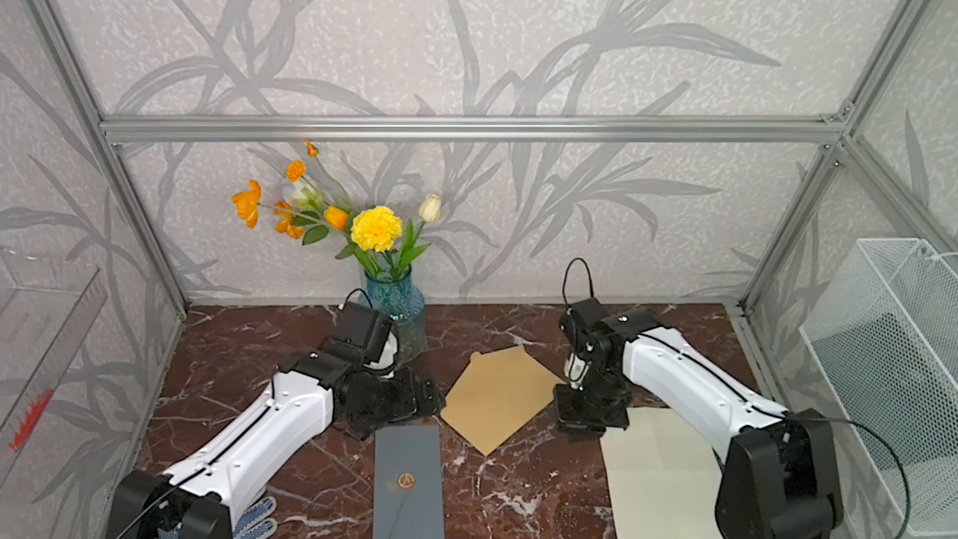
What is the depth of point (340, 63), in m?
0.908
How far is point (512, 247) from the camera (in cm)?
118.3
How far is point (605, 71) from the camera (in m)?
0.921
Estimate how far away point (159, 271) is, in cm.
116.4
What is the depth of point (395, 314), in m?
1.050
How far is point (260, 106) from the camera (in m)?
0.956
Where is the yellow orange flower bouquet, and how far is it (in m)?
(305, 206), 1.029 m
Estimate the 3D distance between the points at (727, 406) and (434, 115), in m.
0.656
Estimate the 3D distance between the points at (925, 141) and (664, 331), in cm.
53.0
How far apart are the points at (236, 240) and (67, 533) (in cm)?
57.9
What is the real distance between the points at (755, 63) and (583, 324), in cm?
50.9
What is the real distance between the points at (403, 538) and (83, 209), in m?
0.725
